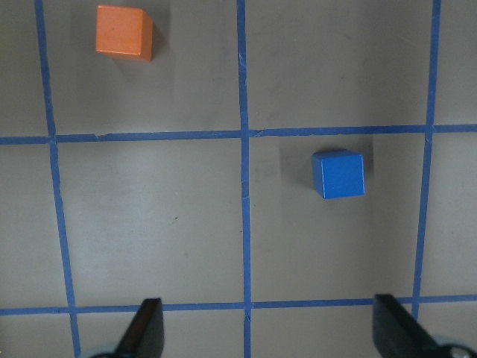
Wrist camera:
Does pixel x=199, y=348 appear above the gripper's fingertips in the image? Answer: No
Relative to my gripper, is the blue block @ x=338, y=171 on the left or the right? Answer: Right
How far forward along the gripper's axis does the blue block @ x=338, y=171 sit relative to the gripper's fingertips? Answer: About 9.7 in
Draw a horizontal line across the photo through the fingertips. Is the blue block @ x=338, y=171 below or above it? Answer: Above
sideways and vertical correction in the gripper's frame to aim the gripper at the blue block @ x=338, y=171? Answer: 4.0 in to the right, 1.6 in up
